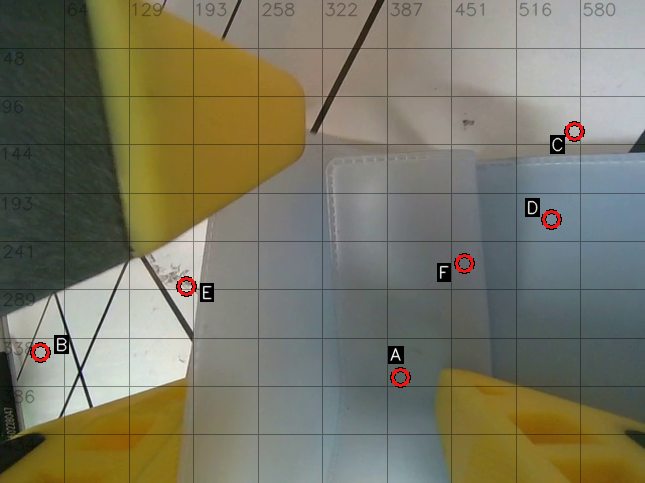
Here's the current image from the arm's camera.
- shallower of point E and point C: point C
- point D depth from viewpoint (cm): 9.5
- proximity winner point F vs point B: point F
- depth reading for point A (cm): 10.0
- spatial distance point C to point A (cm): 7.4
